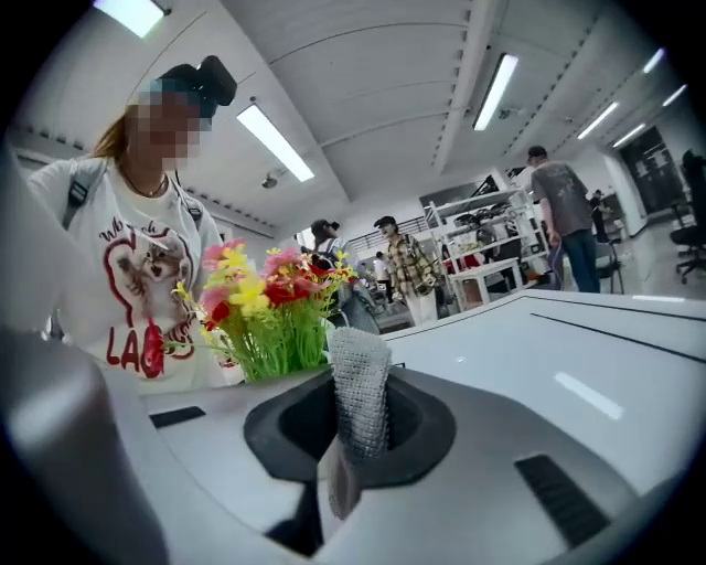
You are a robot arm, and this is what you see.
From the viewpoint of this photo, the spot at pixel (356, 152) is 225 centimetres away.
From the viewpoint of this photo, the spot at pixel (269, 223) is 350 centimetres away.
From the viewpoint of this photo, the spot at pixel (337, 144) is 197 centimetres away.
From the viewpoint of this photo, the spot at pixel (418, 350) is 29 centimetres away.
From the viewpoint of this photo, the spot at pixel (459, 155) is 258 centimetres away.
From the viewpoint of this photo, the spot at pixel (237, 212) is 267 centimetres away.
